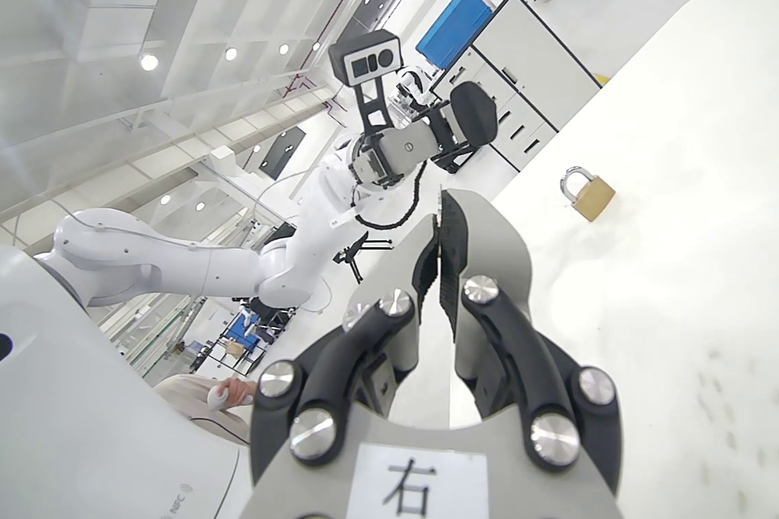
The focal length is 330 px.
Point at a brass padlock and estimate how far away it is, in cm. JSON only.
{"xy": [595, 195], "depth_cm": 37.2}
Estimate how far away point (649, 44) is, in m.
0.51
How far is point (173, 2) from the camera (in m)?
3.30
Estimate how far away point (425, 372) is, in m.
2.15
